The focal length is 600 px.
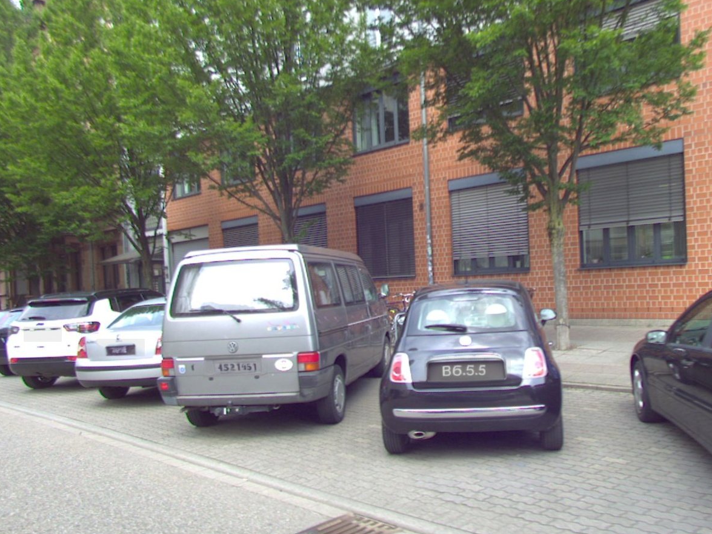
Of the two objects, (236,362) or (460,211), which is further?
(460,211)

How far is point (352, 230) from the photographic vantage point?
61.5 ft

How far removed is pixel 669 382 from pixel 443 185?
39.2 feet

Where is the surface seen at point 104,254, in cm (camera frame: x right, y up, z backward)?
(-1262, 56, -3180)

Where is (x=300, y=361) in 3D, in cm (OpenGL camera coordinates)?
(-54, -92, -604)

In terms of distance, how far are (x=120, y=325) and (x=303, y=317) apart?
4.25 m

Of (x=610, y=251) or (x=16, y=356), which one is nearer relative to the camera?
(x=16, y=356)

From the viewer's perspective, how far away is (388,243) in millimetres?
20491

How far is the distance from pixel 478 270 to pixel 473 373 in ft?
35.9

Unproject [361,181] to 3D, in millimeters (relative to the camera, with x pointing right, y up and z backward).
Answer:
(203, 2498, -18379)

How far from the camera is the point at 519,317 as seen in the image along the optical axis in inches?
194

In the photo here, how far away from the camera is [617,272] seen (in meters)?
12.9

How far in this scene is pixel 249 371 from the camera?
6.12 metres

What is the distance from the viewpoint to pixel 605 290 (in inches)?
515

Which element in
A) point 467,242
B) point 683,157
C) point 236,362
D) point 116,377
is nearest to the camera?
point 236,362

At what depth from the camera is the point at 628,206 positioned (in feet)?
41.9

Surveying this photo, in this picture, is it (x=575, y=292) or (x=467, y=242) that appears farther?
(x=467, y=242)

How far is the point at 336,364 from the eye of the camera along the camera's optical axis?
6617 millimetres

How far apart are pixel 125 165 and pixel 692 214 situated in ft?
57.4

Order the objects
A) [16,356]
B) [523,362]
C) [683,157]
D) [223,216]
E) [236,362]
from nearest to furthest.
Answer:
[523,362], [236,362], [16,356], [683,157], [223,216]

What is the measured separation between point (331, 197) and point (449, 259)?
16.3 ft

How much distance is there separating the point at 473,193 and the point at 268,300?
391 inches

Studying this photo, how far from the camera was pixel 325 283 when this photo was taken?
6821 mm
